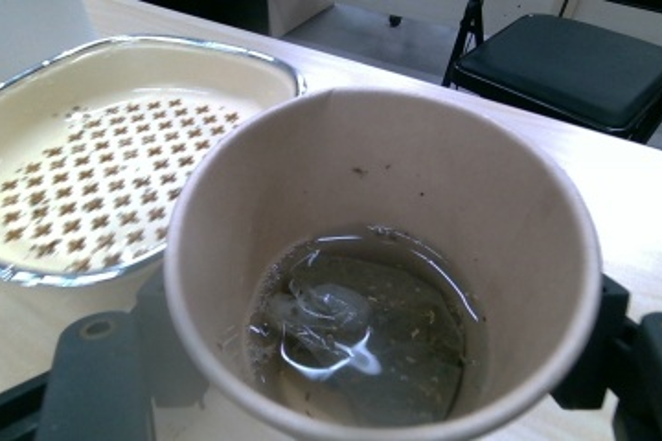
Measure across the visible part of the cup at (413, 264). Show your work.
Actual span ≈ 7.1 cm
Opposite edges: (164, 264), (598, 264)
Span in pixels = 598 − 164 = 434 px
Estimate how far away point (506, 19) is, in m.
1.262
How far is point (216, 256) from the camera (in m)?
0.085
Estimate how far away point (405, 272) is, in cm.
13.1
